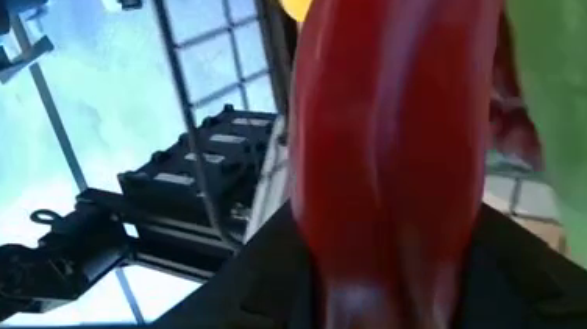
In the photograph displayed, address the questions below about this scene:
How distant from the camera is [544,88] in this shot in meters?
0.134

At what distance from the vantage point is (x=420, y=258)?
0.077 meters

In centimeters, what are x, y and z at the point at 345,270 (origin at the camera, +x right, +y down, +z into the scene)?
(0.8, 1.6, 7.7)

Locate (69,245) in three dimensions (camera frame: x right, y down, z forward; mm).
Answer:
(-200, 72, 467)

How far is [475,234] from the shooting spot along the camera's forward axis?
8.1 cm

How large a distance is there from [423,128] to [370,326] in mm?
32

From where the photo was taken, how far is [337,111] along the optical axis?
0.073 meters

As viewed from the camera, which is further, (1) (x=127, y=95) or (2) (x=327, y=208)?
(1) (x=127, y=95)

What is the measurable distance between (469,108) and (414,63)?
1.1 cm

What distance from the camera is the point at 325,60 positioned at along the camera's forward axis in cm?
7.2

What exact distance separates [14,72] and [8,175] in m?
0.584

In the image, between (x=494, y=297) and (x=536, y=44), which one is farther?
(x=536, y=44)

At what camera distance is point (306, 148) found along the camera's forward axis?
0.075 m

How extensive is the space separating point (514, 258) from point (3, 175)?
2337mm

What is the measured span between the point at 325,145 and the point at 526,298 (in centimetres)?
3.3

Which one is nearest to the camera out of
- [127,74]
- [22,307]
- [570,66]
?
[570,66]

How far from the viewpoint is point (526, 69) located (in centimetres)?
13.7

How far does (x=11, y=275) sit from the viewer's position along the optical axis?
0.436 metres

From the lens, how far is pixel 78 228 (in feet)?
1.581

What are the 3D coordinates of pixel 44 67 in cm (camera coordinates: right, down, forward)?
(-84.0, -33.0, 172.5)

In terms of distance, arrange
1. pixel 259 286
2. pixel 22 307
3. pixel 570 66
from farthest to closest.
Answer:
pixel 22 307, pixel 570 66, pixel 259 286

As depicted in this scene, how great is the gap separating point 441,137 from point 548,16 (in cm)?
8.2

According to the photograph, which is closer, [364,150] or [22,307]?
[364,150]
